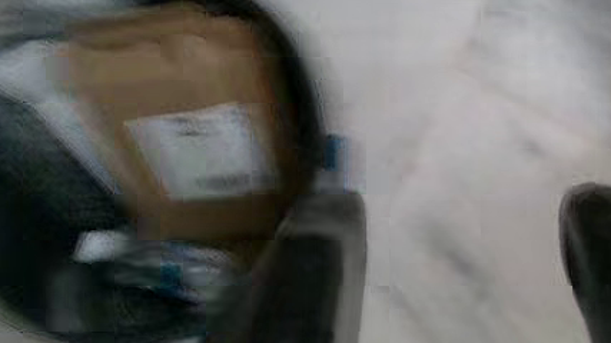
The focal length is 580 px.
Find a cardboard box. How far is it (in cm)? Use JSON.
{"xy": [178, 82], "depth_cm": 43.2}
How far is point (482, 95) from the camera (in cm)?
68.7
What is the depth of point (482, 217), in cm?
66.4
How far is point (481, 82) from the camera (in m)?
0.689
